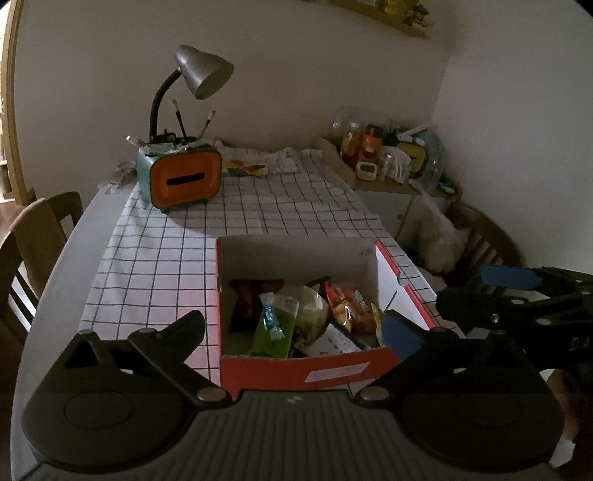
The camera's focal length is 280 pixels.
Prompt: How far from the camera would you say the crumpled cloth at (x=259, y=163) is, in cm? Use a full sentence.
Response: The range from the camera to the crumpled cloth at (x=259, y=163) is 91.0 cm.

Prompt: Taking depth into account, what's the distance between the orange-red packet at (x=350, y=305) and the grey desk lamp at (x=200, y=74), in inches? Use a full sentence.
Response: The Euclidean distance from the orange-red packet at (x=350, y=305) to the grey desk lamp at (x=200, y=74) measures 25.4 in.

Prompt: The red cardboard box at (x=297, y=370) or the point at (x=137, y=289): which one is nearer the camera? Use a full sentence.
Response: Between the red cardboard box at (x=297, y=370) and the point at (x=137, y=289), the one closer to the camera is the red cardboard box at (x=297, y=370).

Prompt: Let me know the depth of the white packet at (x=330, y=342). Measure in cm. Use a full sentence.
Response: Looking through the camera, the white packet at (x=330, y=342) is about 36.7 cm away.

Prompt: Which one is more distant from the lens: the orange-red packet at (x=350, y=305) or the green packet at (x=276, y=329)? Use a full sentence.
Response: Between the orange-red packet at (x=350, y=305) and the green packet at (x=276, y=329), the more distant from the lens is the orange-red packet.

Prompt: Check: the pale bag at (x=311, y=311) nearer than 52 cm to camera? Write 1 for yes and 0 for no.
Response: 1

